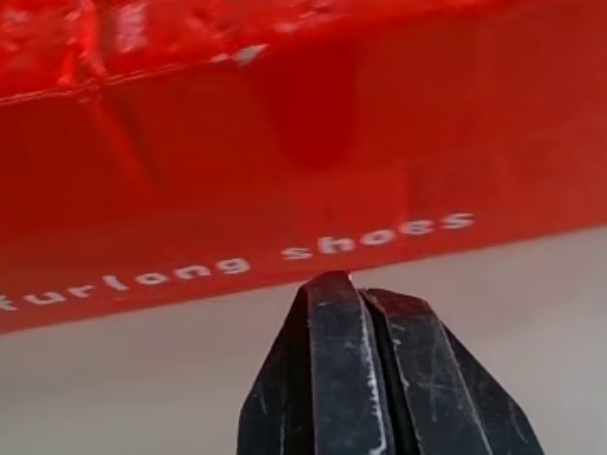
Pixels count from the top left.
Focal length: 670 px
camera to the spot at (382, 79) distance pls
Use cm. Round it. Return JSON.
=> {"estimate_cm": 11}
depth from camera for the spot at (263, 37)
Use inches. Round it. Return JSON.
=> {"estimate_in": 4}
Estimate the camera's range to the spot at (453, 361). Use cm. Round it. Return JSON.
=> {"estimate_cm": 7}
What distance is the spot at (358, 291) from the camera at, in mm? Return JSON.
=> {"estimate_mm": 93}
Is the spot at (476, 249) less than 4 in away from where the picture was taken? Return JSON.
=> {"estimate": false}
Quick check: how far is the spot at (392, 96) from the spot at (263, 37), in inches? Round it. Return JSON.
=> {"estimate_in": 1}
